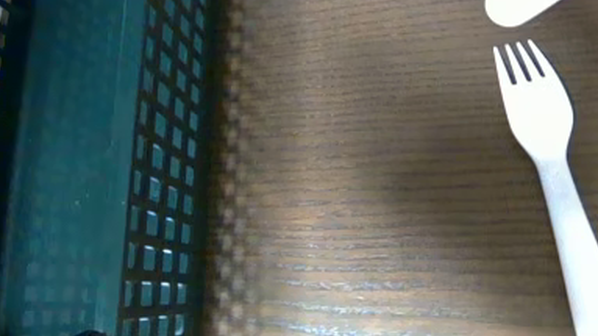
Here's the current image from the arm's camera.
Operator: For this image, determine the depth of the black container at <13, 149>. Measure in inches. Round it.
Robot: Its depth is about 10 inches.
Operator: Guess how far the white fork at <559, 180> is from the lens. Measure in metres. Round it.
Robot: Roughly 0.20 metres from the viewpoint.
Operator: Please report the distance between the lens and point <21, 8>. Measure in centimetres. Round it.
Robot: It's 28 centimetres away.
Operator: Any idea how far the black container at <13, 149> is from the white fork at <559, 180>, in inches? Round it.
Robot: Just about 10 inches.
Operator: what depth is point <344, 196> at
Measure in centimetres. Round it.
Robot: Somewhere near 22 centimetres.
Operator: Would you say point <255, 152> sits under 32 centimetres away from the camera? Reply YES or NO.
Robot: YES.
